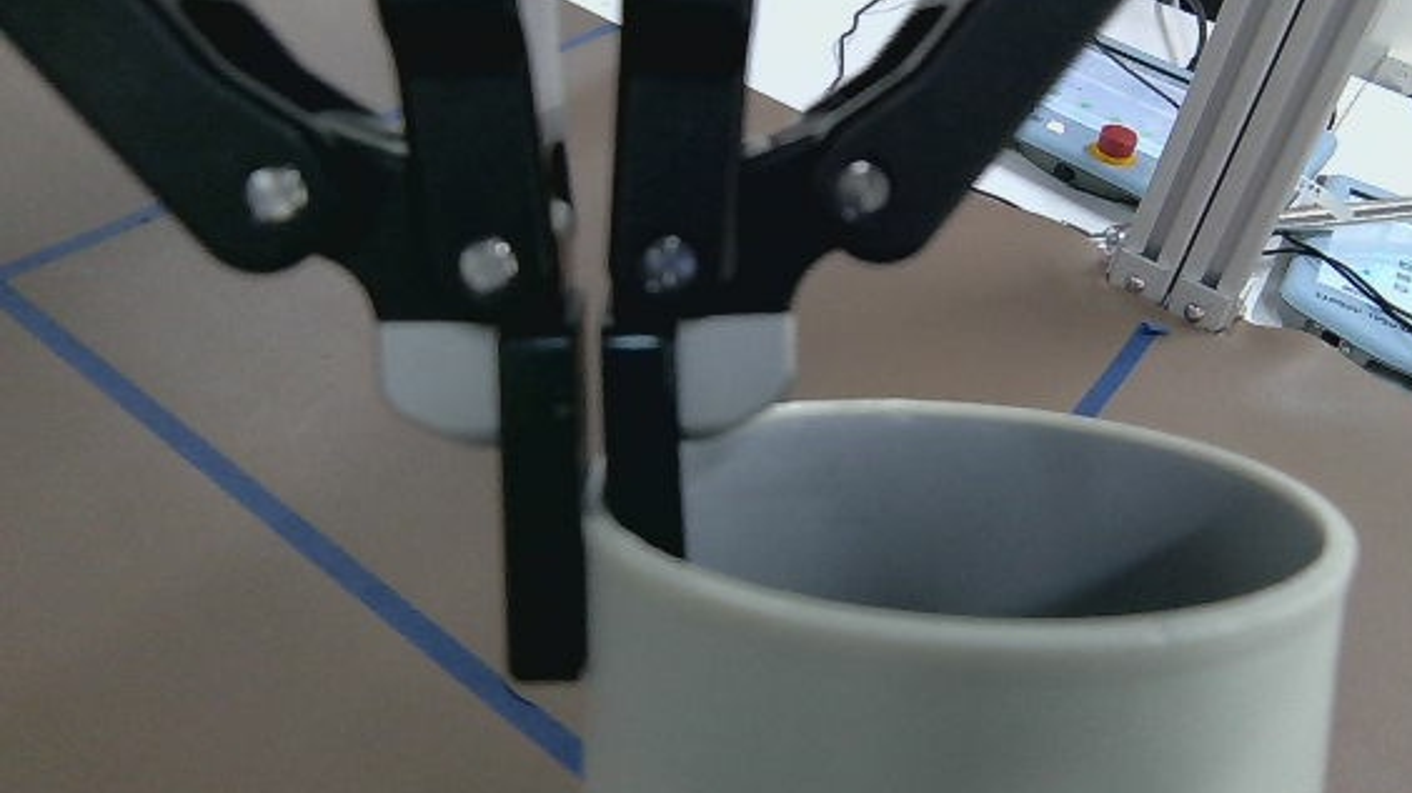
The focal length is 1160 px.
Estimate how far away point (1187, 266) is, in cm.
58.5
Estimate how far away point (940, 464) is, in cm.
17.4
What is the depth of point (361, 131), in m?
0.116
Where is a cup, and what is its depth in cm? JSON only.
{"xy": [960, 649], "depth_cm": 9.9}
